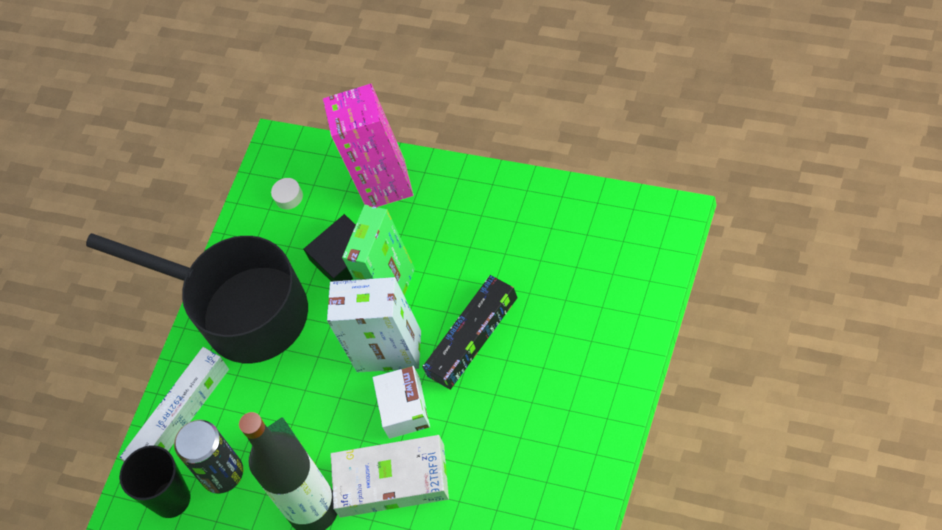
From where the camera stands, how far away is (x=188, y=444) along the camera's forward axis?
265.2cm

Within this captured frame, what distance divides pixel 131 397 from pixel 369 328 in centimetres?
138.8

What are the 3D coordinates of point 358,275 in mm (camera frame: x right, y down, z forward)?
(-162, 15, 2721)

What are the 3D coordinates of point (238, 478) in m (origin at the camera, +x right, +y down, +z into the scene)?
(-0.336, 0.307, 2.732)

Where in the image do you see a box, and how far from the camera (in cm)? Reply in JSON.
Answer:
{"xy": [401, 402], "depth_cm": 270.7}

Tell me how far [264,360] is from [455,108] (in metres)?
1.396

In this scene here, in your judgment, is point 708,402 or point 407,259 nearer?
point 407,259

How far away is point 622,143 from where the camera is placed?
3985 mm

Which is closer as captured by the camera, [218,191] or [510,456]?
[510,456]

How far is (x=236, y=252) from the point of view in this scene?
2869mm

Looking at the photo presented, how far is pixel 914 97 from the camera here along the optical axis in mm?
3896

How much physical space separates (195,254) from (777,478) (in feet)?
4.401

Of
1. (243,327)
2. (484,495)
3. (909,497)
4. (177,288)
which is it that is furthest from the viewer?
(177,288)

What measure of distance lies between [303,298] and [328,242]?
0.095 m

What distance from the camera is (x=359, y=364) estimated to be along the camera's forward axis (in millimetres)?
2770

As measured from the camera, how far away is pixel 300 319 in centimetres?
283.1

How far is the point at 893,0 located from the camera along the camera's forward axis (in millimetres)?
4022

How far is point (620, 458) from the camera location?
8.672ft
